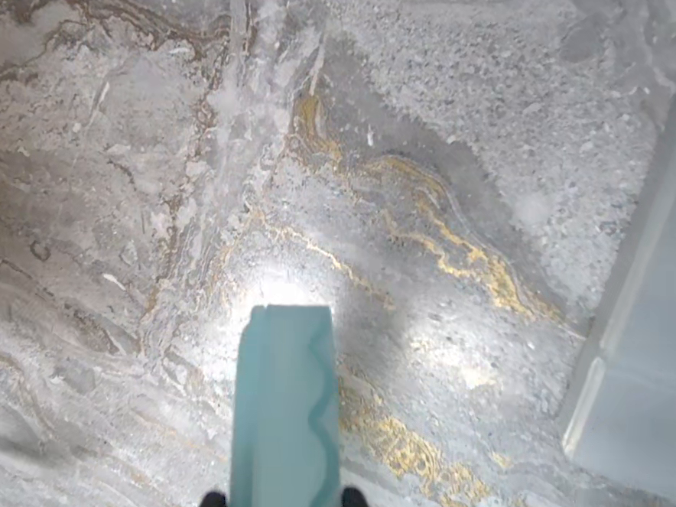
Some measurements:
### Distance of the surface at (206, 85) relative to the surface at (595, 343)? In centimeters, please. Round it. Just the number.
18

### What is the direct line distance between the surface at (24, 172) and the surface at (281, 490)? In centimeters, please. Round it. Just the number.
25

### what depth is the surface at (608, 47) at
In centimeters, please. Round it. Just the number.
18

